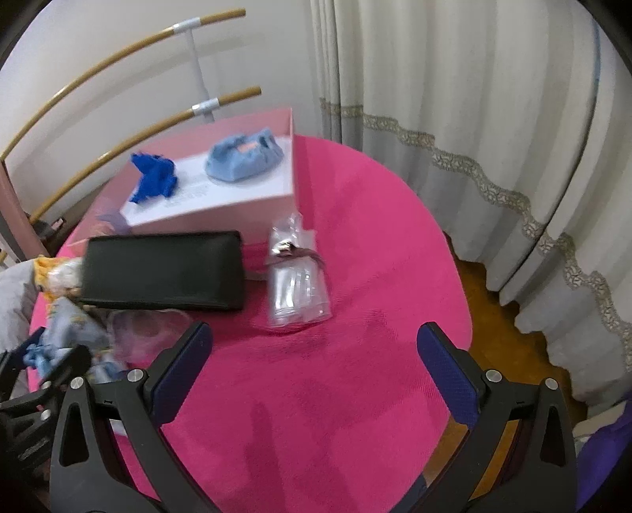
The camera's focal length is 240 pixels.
Query: Which is nearer to the camera, would you say: point x=253, y=340 or point x=494, y=341?
Result: point x=253, y=340
Query: Which is nearer to the camera, would you say: point x=205, y=365 or point x=321, y=126?
Result: point x=205, y=365
Query: Which is nearer to the camera, would you say: point x=498, y=118 or point x=404, y=125?
Result: point x=498, y=118
Query: how far away is point x=321, y=126 from point x=494, y=341
I need it in inches. Leave out the unit.
Result: 67.4
Query: How far is point x=158, y=88 from me, looking through this camera? I need it in inches. Leave out the unit.
Result: 35.6
